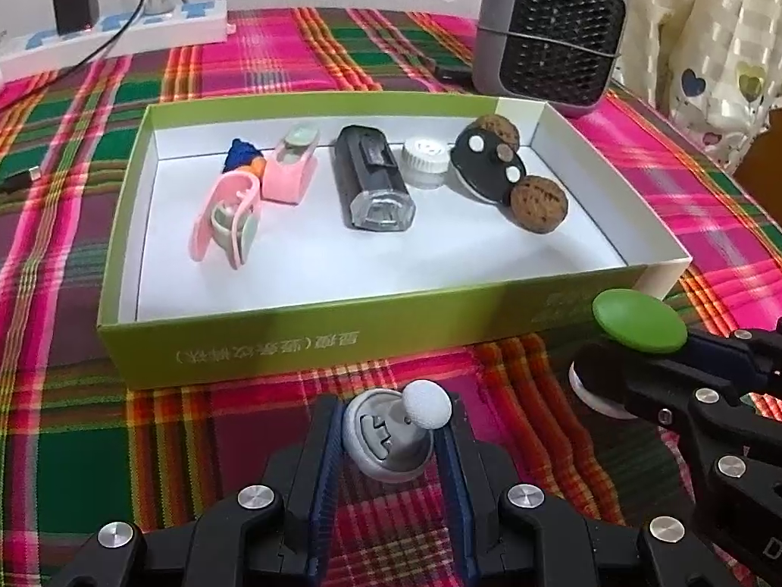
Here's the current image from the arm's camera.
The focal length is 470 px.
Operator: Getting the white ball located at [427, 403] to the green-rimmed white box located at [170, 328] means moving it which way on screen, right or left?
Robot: left
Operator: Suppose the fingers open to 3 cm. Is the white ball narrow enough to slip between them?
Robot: yes
